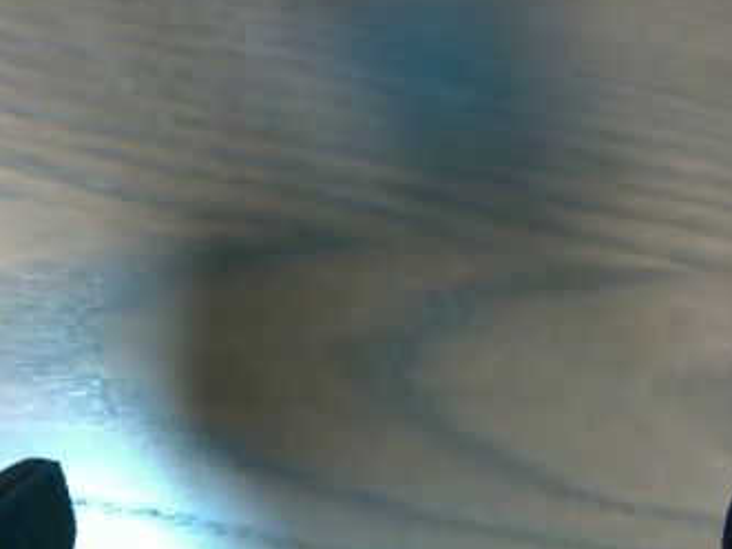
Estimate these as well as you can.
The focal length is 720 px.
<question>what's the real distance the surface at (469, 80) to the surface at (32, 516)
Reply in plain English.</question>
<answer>Straight-line distance, the surface at (469, 80) to the surface at (32, 516): 17.3 cm.</answer>
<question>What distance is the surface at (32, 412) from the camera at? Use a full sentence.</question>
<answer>The surface at (32, 412) sits 19.3 cm from the camera.</answer>
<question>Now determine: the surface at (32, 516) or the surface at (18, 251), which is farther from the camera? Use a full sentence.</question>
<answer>Between the surface at (32, 516) and the surface at (18, 251), the object deeper in the scene is the surface at (18, 251).</answer>
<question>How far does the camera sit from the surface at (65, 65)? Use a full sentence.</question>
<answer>Looking through the camera, the surface at (65, 65) is about 20.1 cm away.</answer>
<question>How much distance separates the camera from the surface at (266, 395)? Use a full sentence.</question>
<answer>Measured from the camera, the surface at (266, 395) is 20.3 cm away.</answer>
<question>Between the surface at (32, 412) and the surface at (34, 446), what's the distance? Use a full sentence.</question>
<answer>The vector from the surface at (32, 412) to the surface at (34, 446) has a length of 0.9 cm.</answer>
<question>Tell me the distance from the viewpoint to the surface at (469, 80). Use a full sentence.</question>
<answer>From the lens, the surface at (469, 80) is about 21.9 cm away.</answer>
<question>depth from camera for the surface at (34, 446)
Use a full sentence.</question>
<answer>The image puts the surface at (34, 446) at a depth of 19.3 cm.</answer>
